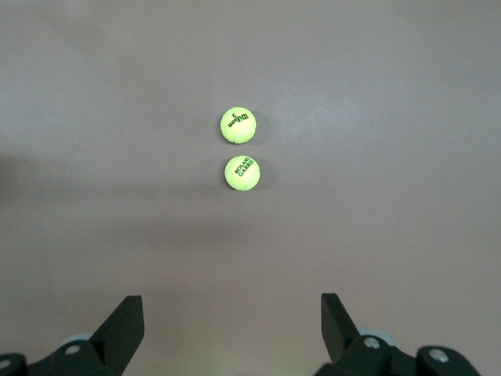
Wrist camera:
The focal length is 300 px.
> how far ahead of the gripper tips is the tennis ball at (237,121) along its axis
41.4cm
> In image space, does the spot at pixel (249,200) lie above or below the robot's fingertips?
above
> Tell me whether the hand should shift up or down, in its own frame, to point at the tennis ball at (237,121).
up
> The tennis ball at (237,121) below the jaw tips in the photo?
no
